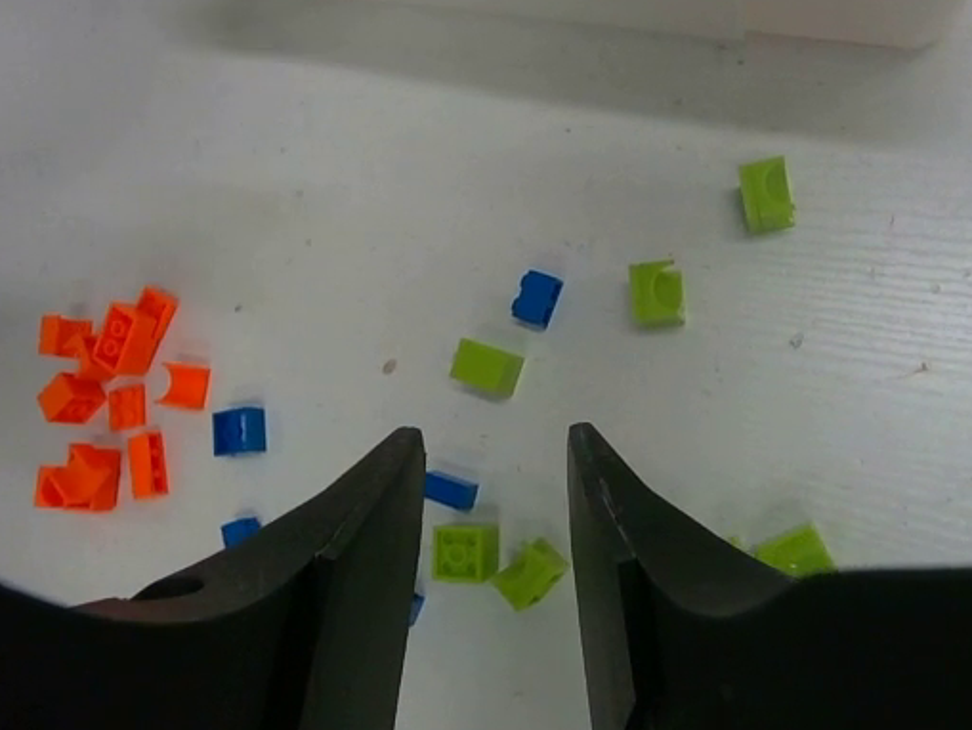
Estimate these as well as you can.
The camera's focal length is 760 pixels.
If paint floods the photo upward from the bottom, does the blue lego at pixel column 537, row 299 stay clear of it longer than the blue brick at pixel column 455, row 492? Yes.
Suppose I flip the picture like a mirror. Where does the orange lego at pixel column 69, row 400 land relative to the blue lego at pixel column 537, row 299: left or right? Right.
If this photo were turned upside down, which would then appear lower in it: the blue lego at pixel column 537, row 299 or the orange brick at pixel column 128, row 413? The blue lego.
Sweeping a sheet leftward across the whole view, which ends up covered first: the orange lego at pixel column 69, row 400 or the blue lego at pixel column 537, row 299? The blue lego.
